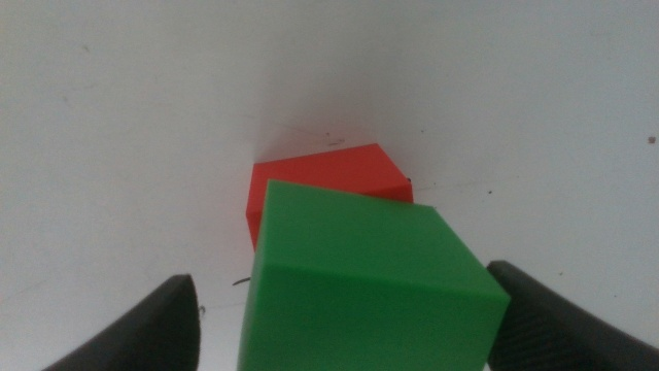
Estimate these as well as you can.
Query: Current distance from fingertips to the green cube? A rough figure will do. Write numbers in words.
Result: Twenty-six millimetres.
